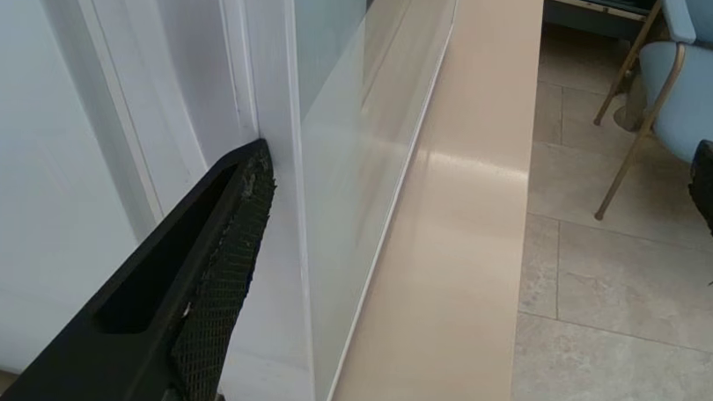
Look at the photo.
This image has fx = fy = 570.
closer to viewer the point at (619, 376) vs the point at (507, 37) - The point at (507, 37).
point-to-point distance the point at (504, 156)–the point at (688, 123) - 108 centimeters.
further back: the point at (688, 123) or the point at (613, 263) - The point at (613, 263).
Euclidean the point at (507, 37)–the point at (619, 376) - 106 centimeters.
the point at (631, 118) depth estimate - 181 centimeters.
true distance the point at (613, 263) to the point at (631, 118) - 59 centimeters.
the point at (564, 245) camera distance - 153 centimeters.
